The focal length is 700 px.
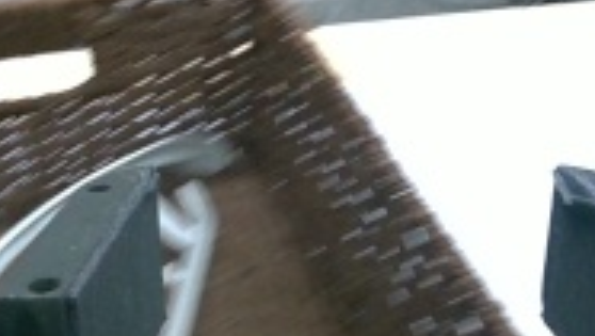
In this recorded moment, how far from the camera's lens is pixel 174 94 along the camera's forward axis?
14.27 inches

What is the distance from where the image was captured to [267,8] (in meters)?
0.331

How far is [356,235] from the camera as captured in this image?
11.60 inches

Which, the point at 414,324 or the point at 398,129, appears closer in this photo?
the point at 414,324

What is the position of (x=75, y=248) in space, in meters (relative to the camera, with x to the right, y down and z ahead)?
(-0.025, 0.009, 0.079)

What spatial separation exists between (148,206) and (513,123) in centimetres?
42.7

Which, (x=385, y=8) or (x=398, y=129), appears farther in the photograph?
(x=385, y=8)

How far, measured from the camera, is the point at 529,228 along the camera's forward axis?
1.353 feet

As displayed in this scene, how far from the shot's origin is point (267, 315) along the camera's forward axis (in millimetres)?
332

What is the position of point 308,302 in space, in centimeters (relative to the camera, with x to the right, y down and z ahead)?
(0.6, 6.6, 33.9)

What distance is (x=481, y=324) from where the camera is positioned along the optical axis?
217 millimetres

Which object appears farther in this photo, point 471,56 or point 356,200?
point 471,56

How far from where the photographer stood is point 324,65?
292 mm

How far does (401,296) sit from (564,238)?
0.563 ft

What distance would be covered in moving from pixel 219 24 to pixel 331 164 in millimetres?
99

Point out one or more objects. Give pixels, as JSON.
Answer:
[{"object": "hanger", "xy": [167, 264]}]

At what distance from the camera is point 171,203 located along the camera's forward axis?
1.212 feet

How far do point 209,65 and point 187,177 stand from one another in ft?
0.216
